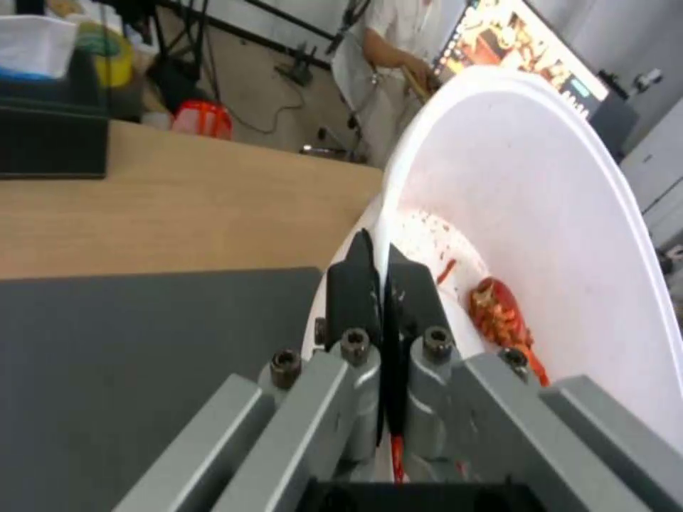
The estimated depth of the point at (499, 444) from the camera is 7 cm.
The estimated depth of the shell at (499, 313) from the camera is 22 cm.
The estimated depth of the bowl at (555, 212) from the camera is 21 cm.
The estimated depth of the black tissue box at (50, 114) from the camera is 43 cm.
